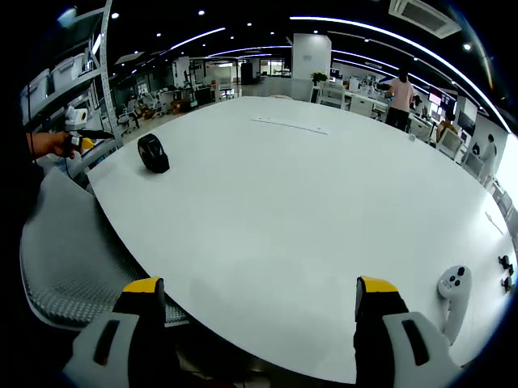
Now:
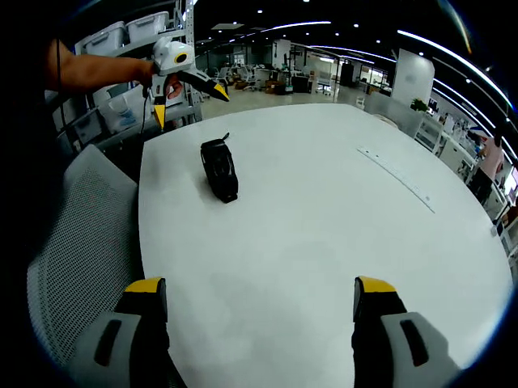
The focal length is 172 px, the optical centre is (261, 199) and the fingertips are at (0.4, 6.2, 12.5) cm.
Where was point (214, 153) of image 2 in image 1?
[147, 140]
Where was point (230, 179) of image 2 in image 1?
[162, 157]
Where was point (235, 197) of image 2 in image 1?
[169, 167]
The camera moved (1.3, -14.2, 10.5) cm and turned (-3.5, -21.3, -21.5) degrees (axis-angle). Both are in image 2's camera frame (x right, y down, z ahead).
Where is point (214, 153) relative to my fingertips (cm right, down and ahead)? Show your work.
Same point in image 1: (147, 140)
Lens distortion: too large to triangulate
Depth by eye: about 25.5 cm
Right of the camera: about -7.5 cm
Down from the camera: about -7.2 cm
Offset = (right, down, depth) - fingertips = (-7.5, -7.2, 25.5) - (0.4, 6.2, 12.5) = (-7.9, -13.4, 13.0) cm
Is that point where the fingertips would close? no
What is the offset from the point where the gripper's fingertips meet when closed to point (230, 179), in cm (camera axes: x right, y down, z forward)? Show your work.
Same point in image 1: (162, 157)
Lens distortion: too large to triangulate
Depth by eye: about 27.3 cm
Right of the camera: about -5.1 cm
Down from the camera: about -3.2 cm
Offset = (right, down, depth) - fingertips = (-5.1, -3.2, 27.3) - (0.4, 6.2, 12.5) = (-5.5, -9.4, 14.8) cm
Is that point where the fingertips would close? no
